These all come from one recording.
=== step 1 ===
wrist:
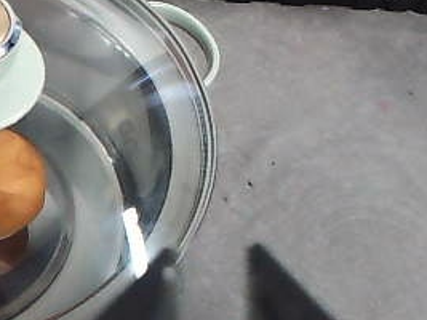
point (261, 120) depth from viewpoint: 56.5 centimeters
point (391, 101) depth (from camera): 62.2 centimeters
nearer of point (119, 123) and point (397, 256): Point (119, 123)
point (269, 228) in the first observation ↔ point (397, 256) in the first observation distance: 9.7 centimeters
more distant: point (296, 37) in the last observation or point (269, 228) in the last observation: Point (296, 37) in the last observation
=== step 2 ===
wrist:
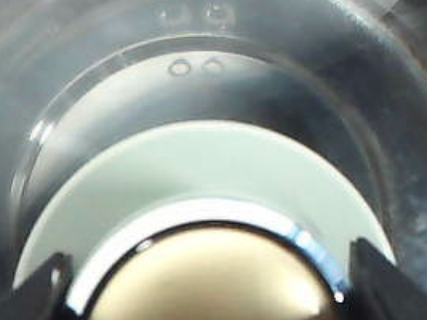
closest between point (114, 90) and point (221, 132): Point (221, 132)
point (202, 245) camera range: 10.1 centimeters
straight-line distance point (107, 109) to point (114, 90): 0.7 centimeters
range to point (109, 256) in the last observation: 10.2 centimeters
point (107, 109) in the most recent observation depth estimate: 23.5 centimeters
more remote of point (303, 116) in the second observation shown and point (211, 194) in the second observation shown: Point (303, 116) in the second observation shown
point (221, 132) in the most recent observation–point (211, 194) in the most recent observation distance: 1.9 centimeters
